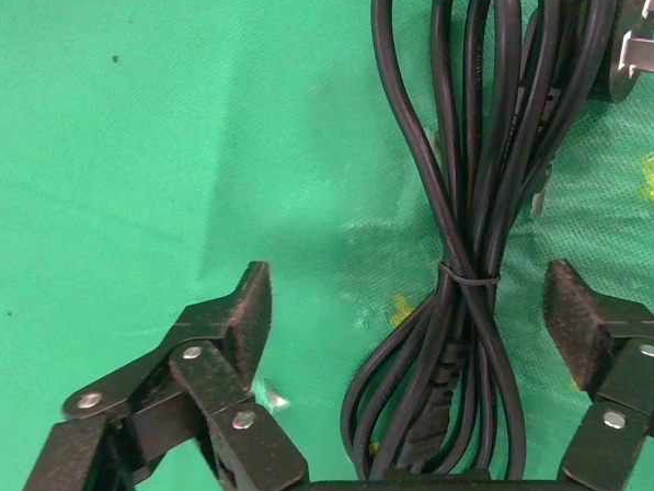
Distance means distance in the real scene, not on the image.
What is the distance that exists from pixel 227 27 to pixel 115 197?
0.084m

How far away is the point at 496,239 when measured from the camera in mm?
134

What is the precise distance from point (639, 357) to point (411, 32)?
115mm

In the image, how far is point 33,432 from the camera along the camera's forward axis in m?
0.259

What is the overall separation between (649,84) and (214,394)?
0.141m

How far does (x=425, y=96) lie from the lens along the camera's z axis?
0.153 metres

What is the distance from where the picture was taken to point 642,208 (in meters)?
0.135

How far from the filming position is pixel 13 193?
0.228 metres

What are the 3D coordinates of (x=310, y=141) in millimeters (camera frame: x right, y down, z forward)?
(-5, -37, 171)

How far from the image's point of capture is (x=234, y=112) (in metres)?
0.180

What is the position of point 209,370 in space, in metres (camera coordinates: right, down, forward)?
(-0.025, 0.027, 0.106)

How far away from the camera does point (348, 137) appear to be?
0.166 meters

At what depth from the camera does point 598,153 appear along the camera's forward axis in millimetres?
137

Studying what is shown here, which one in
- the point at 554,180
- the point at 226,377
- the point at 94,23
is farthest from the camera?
the point at 94,23

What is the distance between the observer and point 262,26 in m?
0.170

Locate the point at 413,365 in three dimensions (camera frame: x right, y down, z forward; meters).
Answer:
(0.030, 0.042, 0.164)

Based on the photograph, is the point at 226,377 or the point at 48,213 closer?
the point at 226,377

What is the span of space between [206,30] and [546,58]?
120 mm

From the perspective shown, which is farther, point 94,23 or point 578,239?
point 94,23

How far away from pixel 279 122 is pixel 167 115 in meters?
0.047

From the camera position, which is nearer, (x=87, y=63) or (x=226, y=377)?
(x=226, y=377)

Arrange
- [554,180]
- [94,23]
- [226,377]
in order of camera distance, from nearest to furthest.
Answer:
1. [226,377]
2. [554,180]
3. [94,23]

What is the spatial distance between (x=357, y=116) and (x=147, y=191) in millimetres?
93
